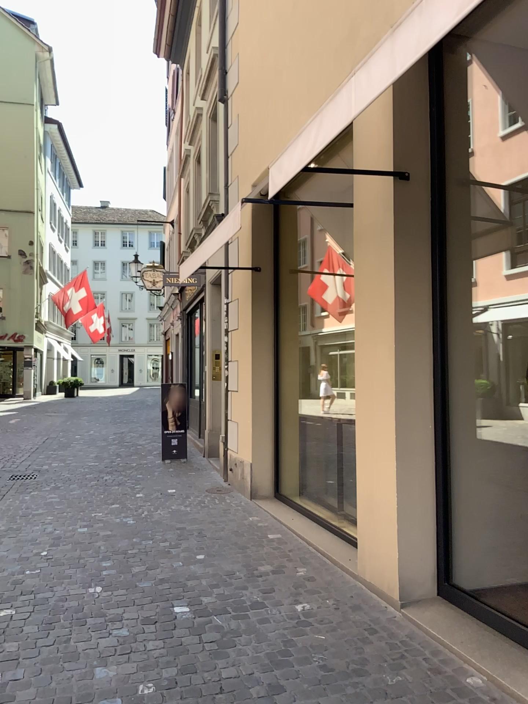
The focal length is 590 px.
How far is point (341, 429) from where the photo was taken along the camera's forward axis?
4.49m

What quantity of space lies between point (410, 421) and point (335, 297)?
111cm

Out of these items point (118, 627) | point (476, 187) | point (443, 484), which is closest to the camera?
point (118, 627)

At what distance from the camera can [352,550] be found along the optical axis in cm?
422

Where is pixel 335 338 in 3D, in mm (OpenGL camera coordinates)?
(507, 84, -4242)

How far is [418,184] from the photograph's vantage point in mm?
3650

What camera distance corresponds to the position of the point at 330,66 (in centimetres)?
462

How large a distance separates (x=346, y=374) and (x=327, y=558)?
4.49 ft

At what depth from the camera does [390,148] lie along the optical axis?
12.0 ft

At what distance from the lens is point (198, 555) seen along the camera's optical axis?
447 centimetres

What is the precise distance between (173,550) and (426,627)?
2159 mm

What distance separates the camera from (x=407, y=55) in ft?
6.50

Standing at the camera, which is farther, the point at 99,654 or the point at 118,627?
the point at 118,627

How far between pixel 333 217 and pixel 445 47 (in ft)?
4.16

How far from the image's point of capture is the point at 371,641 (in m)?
3.10

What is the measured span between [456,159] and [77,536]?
415cm

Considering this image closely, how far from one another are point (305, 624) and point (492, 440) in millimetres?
1607

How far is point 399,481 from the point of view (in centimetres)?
350

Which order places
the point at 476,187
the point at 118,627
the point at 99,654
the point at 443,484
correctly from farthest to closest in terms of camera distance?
the point at 476,187
the point at 443,484
the point at 118,627
the point at 99,654

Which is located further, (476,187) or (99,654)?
(476,187)

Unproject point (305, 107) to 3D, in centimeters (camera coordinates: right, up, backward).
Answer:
(32, 194, -470)

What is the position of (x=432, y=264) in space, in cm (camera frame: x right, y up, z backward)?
(103, 53, -362)

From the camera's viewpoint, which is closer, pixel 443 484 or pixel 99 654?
pixel 99 654
